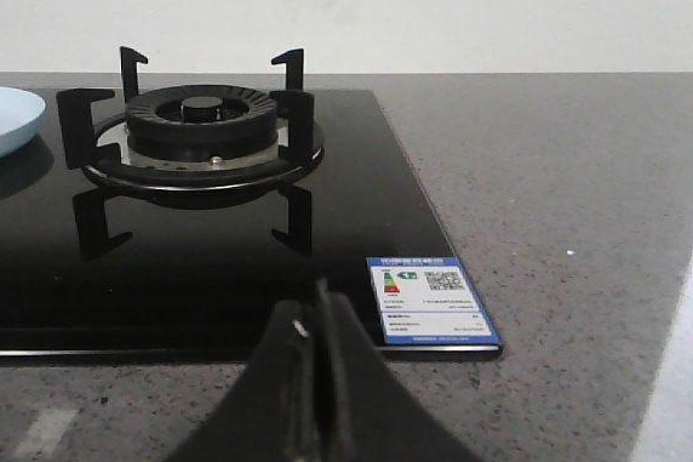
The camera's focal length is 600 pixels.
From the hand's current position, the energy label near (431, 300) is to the right.
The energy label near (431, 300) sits 10.3 in from the camera.
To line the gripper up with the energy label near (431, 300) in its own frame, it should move 2.1 in right and 2.8 in down.
